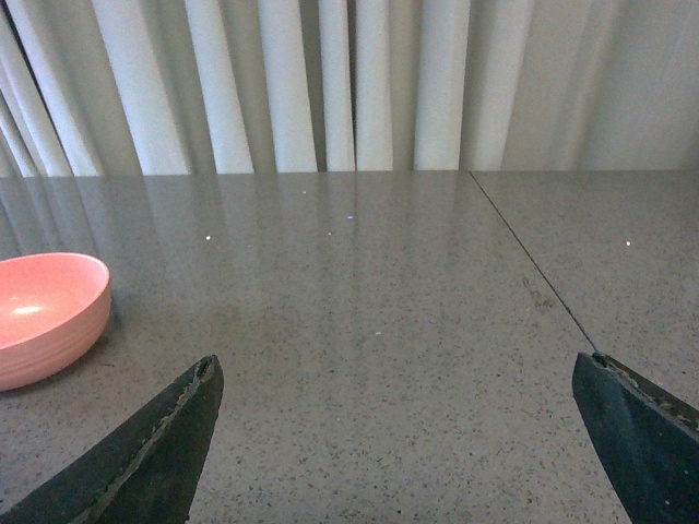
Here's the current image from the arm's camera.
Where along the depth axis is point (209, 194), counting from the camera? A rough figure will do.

about 63 cm

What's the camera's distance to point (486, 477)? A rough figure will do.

about 24 cm

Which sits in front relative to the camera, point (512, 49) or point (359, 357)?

point (359, 357)

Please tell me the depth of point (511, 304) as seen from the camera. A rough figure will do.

about 39 cm

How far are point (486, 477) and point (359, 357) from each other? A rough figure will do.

about 12 cm

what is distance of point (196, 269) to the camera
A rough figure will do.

about 45 cm

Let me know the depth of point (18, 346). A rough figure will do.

about 26 cm

